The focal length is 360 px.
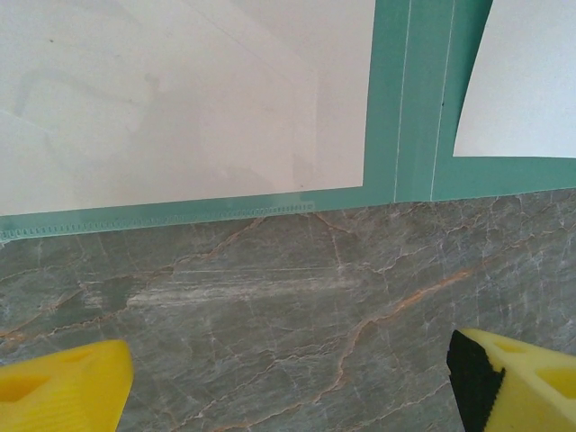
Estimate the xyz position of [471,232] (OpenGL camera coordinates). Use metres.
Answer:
(0.110, -0.009, -0.206)

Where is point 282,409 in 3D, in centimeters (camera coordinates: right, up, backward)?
(-0.1, -11.1, -20.4)

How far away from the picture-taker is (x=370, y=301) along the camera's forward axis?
0.198m

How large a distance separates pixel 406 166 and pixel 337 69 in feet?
0.193

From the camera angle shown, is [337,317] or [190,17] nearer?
[190,17]

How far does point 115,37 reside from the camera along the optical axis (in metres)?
0.122

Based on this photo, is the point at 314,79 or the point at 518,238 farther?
the point at 518,238

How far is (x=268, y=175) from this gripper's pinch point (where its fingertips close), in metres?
0.080

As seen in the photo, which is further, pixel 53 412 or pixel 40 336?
pixel 40 336

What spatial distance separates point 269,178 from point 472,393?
0.105 meters

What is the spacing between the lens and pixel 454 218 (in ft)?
0.649

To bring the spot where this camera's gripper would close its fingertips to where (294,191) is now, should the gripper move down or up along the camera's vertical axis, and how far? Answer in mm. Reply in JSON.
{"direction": "up", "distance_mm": 46}

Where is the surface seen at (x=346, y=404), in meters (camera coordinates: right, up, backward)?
(0.039, -0.117, -0.219)

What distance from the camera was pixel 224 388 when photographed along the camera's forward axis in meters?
0.187

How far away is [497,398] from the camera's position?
0.239 ft

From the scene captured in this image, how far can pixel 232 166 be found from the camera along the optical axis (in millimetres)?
148

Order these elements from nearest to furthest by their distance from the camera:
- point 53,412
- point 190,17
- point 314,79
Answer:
point 53,412
point 190,17
point 314,79

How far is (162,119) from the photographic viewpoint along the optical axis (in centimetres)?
13.5

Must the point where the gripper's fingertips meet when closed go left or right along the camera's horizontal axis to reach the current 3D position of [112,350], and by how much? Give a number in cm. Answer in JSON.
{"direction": "left", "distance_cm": 4.3}

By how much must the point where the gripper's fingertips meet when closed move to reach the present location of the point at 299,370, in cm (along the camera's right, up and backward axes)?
(0.8, -5.2, -10.5)

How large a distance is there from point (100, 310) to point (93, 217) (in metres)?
0.044

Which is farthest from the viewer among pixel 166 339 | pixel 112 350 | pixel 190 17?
pixel 166 339

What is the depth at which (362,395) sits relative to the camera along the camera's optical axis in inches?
8.68

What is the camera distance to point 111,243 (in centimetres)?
14.7

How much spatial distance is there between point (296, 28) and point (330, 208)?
7.8 cm

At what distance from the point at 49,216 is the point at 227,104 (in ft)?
0.262

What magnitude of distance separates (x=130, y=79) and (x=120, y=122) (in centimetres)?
1.6
